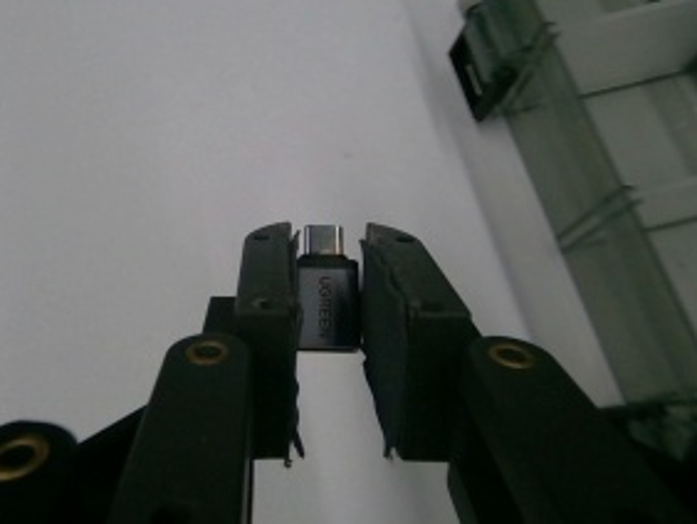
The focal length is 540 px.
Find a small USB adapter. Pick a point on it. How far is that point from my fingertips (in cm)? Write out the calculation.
Where the fingertips would meet: at (315, 268), depth ≈ 11.2 cm
Small USB adapter: at (327, 270), depth ≈ 9.1 cm
Ahead = object depth - fingertip depth = 9.1 - 11.2 = -2.1 cm
Right of the fingertips ≈ 0.0 cm
Down from the fingertips ≈ -0.1 cm
Total distance = sqrt(ahead^2 + right^2 + down^2) = sqrt((-2.1)^2 + 0.0^2 + (-0.1)^2) = 2.1 cm
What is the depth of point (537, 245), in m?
0.164
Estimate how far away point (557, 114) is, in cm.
14.2
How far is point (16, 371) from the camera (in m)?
0.167
